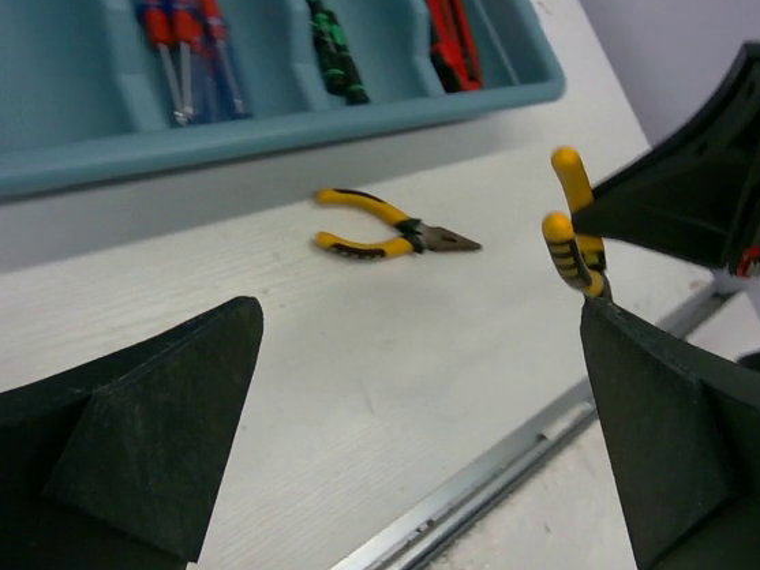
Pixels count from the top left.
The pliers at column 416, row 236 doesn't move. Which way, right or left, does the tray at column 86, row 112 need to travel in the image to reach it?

right

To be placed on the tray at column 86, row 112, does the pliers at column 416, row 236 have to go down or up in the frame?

up

